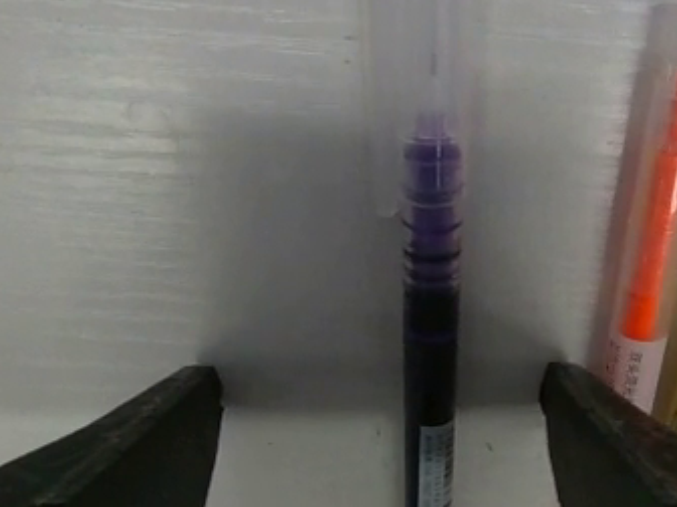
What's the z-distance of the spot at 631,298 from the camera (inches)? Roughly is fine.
5
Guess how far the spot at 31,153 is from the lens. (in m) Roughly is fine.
0.13
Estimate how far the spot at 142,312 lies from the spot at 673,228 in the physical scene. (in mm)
94
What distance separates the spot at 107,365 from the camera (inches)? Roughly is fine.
6
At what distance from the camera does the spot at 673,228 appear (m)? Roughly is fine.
0.13
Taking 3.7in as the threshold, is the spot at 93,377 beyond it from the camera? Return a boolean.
True
